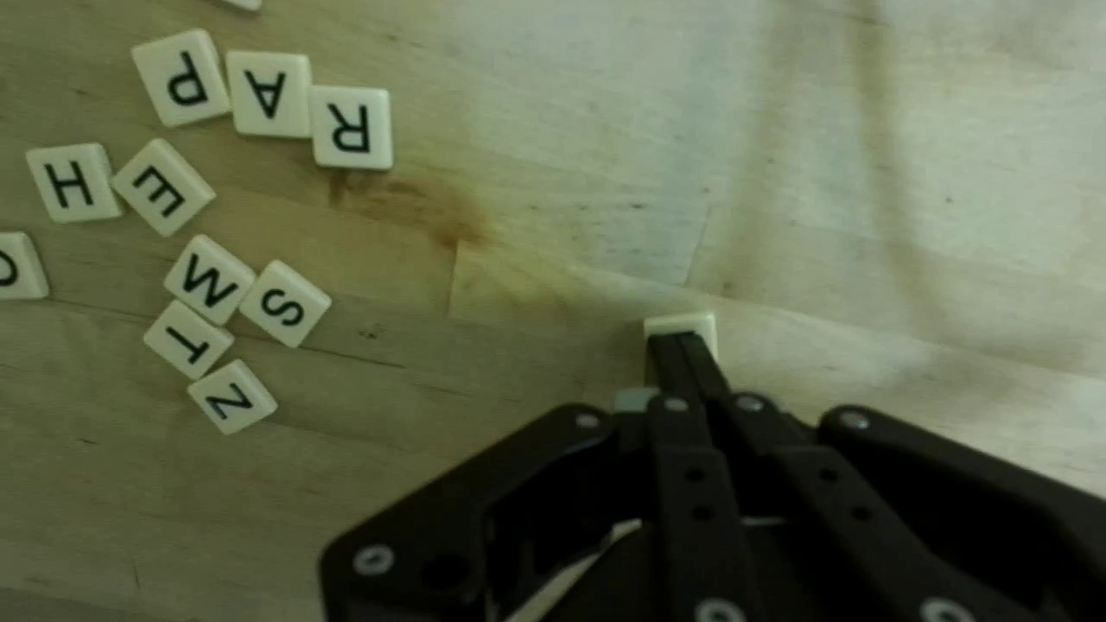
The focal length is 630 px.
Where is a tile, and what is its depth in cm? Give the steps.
Pixel: (174, 59)
Edge pixels: (146, 90), (218, 68)
Size in the image = sqrt((218 - 146)^2 + (90 - 68)^2) = 75 px
Real size ≈ 1.9 cm
Depth = focal length * real size / size in the image = 630 * 1.9 / 75 = 16.0 cm
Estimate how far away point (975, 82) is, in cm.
14.4
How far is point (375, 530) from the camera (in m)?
0.091
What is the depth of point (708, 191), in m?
0.157
